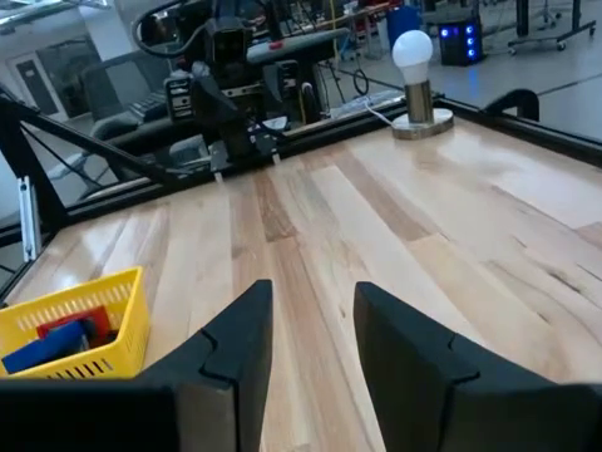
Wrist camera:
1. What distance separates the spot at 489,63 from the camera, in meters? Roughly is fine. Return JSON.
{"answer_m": 4.64}
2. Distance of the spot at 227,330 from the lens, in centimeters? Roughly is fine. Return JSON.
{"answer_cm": 7}
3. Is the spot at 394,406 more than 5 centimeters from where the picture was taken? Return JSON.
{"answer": true}
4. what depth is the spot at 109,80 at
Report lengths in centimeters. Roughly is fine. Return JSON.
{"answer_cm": 206}
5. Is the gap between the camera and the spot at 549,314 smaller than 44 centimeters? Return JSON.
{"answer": true}
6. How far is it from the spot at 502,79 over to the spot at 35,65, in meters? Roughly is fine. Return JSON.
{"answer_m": 4.57}
